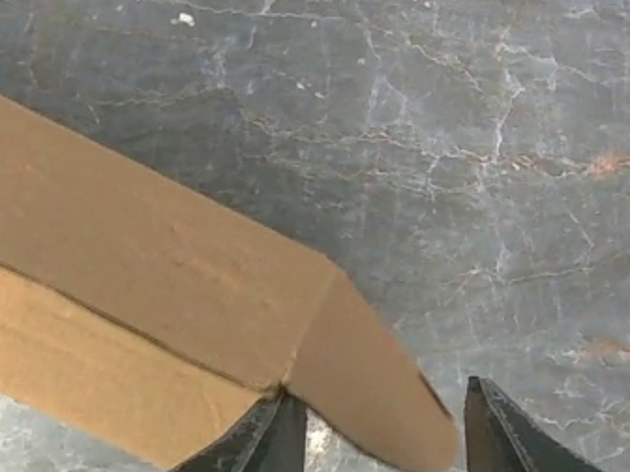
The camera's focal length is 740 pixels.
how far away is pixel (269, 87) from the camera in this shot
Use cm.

38.2

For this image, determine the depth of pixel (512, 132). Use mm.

388

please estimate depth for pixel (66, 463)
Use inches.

13.9

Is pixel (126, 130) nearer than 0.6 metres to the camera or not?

Yes

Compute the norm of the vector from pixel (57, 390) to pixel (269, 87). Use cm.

23.9

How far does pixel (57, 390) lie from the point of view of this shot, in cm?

17.3

